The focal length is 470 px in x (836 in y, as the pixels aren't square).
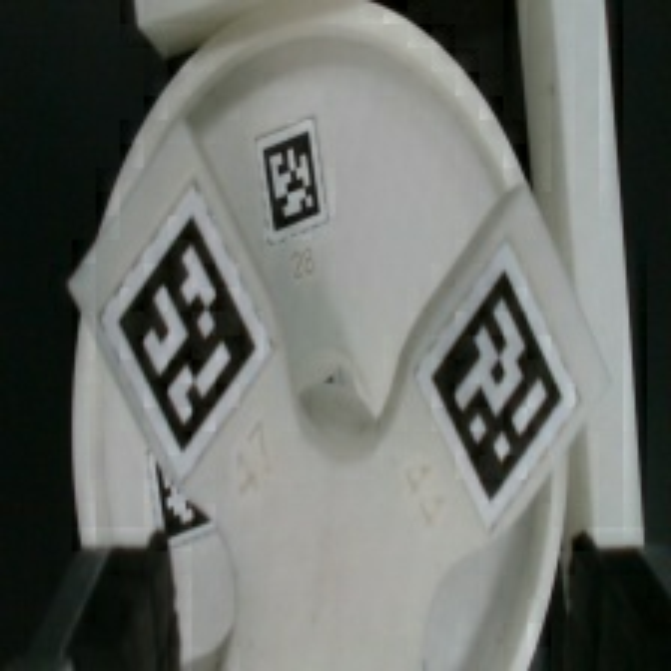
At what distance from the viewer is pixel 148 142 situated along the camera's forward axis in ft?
0.604

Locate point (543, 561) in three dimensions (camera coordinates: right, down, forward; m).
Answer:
(0.086, 0.055, 0.200)

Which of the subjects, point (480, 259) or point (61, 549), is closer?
point (480, 259)

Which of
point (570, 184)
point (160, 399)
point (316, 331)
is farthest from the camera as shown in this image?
point (316, 331)

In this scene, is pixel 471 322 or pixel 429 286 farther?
pixel 429 286

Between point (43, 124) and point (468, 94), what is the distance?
17.7 cm

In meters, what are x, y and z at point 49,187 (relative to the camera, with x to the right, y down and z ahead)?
(-0.123, -0.034, 0.201)

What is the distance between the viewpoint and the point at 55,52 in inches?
7.80

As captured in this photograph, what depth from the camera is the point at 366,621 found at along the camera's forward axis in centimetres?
10.1

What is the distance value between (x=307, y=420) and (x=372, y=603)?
2.6 cm

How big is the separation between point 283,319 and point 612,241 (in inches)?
5.19

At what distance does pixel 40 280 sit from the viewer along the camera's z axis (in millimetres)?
203

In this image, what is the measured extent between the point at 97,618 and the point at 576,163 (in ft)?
0.580

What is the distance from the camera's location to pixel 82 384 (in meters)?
0.188

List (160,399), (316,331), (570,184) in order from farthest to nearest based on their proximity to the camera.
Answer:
1. (316,331)
2. (570,184)
3. (160,399)

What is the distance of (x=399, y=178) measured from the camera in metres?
0.203

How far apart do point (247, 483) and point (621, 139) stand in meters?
0.191

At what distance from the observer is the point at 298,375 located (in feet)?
0.673

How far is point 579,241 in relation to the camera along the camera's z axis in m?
0.182

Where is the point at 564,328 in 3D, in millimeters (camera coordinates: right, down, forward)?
(47, 0, 100)

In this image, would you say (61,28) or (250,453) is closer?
(250,453)

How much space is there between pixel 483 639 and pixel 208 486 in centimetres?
15.5

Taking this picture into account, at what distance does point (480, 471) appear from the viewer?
0.100 metres
